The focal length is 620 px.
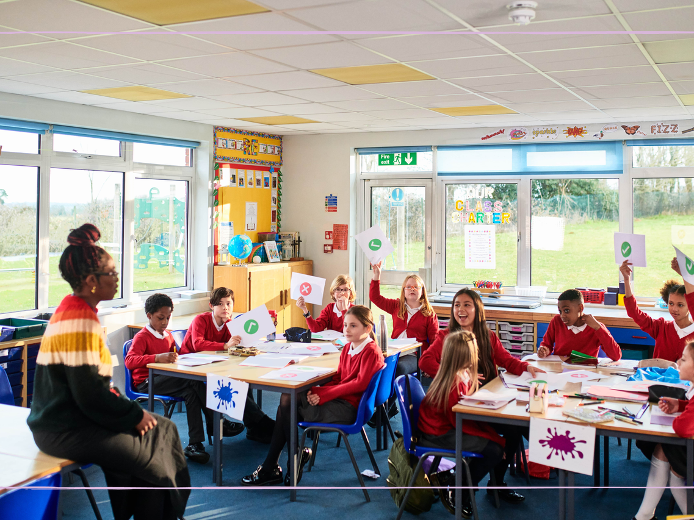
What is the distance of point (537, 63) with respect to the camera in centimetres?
360

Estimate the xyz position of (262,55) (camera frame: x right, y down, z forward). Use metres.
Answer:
(-0.48, -1.17, 3.52)

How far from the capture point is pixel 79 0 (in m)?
2.65

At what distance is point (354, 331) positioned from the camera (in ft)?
11.9

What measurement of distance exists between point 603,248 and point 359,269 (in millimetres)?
2735

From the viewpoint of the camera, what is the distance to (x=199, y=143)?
650cm

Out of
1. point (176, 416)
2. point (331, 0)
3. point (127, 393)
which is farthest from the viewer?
point (176, 416)

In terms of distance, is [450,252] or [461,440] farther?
[450,252]

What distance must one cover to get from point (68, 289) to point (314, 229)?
18.2ft

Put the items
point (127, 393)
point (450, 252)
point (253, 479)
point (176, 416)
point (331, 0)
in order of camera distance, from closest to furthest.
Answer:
1. point (331, 0)
2. point (253, 479)
3. point (127, 393)
4. point (176, 416)
5. point (450, 252)

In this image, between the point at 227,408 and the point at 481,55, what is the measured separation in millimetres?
2440

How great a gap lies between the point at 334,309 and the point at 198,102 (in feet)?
6.78

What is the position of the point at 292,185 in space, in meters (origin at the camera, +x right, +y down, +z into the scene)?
(-0.67, -0.91, 7.55)

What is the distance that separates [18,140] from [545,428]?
410 centimetres

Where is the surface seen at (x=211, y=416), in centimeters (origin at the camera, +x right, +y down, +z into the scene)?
(-93, 107, 423)

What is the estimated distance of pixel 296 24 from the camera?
2936 millimetres

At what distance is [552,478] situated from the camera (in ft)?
12.2

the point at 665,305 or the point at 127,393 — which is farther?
the point at 665,305

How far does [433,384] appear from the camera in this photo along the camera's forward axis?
3079 mm

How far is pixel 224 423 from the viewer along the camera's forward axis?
450 cm

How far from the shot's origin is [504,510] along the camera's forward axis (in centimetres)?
326

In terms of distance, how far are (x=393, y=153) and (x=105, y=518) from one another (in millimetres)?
5020
